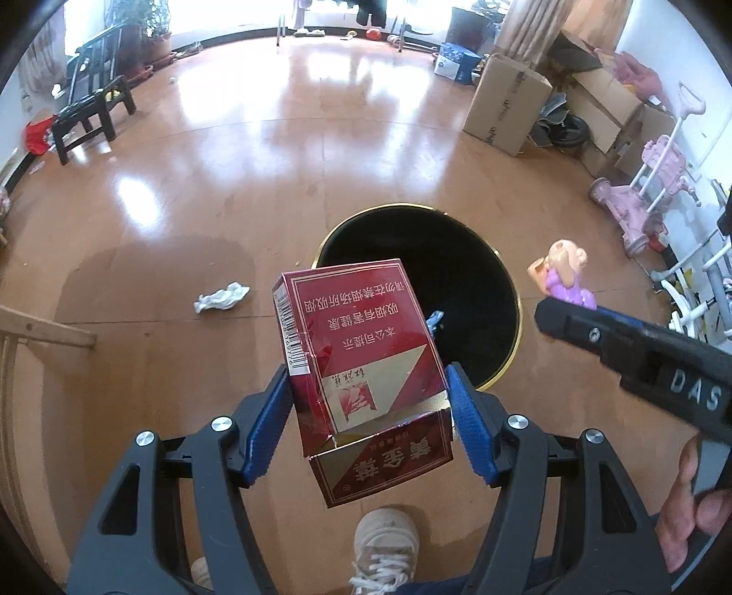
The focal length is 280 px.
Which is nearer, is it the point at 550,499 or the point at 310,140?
the point at 550,499

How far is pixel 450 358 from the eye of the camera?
424 mm

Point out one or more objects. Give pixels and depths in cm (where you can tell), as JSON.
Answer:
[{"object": "red cigarette pack", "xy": [362, 348], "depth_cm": 10.3}, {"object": "black chair", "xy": [92, 110]}, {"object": "pink toy scooter", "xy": [630, 204]}, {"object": "crumpled white paper", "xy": [222, 296], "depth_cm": 49.1}, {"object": "black bin", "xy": [481, 275], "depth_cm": 36.1}]

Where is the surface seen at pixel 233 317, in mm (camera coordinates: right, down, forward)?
(-256, 39, 494)

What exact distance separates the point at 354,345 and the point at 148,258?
0.672 meters

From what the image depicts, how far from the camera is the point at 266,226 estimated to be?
60.6 cm

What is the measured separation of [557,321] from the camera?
0.109 meters

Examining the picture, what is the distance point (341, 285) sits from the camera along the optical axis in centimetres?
10.7

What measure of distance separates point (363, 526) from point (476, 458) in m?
0.409

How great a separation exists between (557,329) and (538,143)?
158.6cm

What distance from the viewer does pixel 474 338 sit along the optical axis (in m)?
0.382

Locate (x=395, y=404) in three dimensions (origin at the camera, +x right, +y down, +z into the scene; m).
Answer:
(0.010, 0.040, 0.100)

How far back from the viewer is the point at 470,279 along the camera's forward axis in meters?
0.382

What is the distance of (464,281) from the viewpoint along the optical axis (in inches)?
15.53

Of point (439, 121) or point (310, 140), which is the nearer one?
point (310, 140)

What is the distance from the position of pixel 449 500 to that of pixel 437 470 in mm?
68

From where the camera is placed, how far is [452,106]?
1.167 meters

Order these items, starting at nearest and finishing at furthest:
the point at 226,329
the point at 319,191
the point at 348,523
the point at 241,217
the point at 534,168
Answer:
the point at 348,523
the point at 226,329
the point at 241,217
the point at 319,191
the point at 534,168
